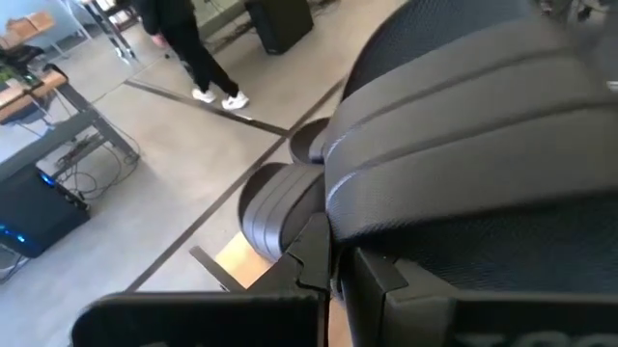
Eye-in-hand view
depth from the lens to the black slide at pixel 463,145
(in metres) 0.081m
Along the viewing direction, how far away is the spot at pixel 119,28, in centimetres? 429.0cm
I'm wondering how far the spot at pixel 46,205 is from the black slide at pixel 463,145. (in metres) 2.779m
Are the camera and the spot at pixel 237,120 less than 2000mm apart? No
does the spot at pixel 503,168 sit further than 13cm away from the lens No
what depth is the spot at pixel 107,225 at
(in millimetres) 2200mm
